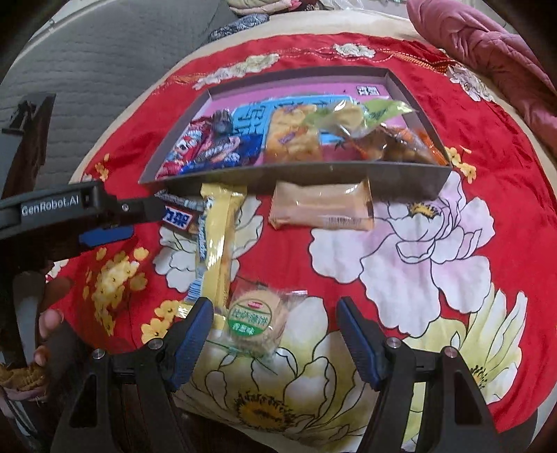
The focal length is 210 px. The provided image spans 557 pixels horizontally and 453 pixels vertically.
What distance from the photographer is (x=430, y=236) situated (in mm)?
128

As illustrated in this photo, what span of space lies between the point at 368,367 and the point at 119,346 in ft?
0.637

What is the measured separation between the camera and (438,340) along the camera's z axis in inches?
3.68

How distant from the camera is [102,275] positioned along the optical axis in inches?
6.99

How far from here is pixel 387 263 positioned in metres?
0.132

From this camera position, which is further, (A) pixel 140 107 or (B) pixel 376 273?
(A) pixel 140 107

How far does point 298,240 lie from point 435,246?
10.4 cm

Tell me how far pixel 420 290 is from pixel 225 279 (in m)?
0.132

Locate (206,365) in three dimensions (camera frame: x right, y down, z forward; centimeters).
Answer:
(-4.7, 8.1, 12.1)

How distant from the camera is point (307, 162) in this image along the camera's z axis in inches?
5.68

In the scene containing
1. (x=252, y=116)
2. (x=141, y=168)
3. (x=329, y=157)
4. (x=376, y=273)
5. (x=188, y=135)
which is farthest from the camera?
(x=141, y=168)

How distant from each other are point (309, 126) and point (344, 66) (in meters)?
0.187

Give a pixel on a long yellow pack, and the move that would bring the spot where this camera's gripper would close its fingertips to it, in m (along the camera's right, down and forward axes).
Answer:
(219,237), offset (-0.040, -0.041, 0.016)

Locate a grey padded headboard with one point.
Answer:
(87,69)

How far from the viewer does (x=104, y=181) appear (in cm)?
30.2

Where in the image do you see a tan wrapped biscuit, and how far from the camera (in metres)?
(320, 207), 0.148 metres

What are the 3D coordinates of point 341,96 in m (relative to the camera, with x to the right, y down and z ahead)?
(0.088, -0.198, 0.227)

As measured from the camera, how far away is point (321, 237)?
153mm

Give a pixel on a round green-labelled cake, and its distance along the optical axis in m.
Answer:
[256, 320], 0.115 m

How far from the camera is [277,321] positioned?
0.114 metres

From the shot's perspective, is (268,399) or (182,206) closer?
(268,399)
